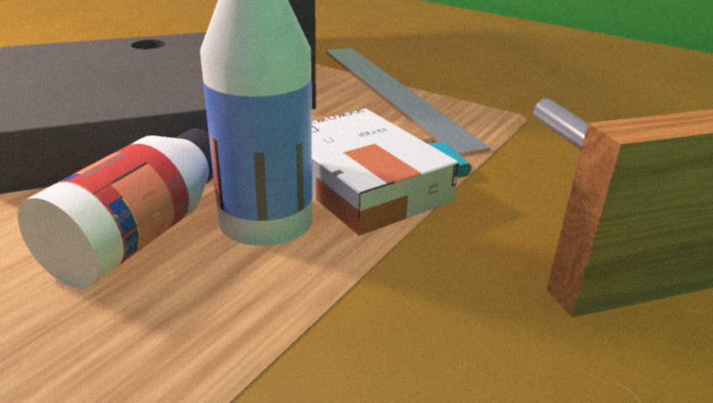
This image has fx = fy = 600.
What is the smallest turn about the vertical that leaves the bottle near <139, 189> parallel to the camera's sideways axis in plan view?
About 65 deg.
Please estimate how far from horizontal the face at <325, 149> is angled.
About 0 deg.
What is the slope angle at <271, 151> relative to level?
About 90 deg.
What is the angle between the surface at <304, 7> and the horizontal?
About 90 deg.
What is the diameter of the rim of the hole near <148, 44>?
About 2.6 cm.
